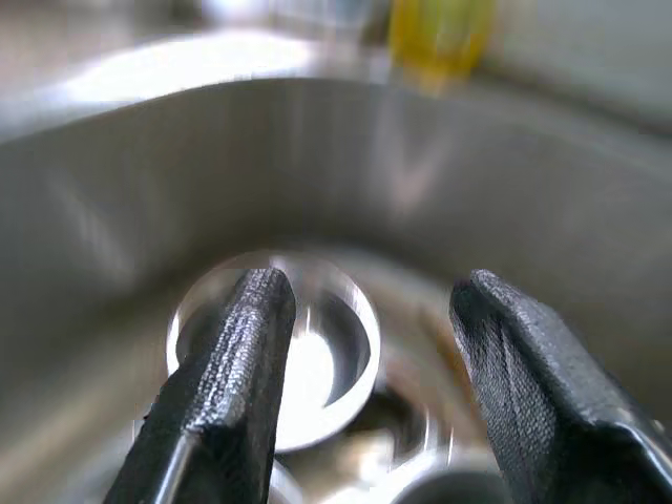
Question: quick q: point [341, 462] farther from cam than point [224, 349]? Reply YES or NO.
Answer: YES

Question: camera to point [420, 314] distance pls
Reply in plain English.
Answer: It's roughly 399mm from the lens.

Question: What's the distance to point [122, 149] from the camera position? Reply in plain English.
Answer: Depth: 276mm.

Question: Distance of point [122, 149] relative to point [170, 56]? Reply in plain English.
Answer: That's roughly 72mm.

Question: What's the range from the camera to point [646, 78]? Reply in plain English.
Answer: It's roughly 289mm from the lens.

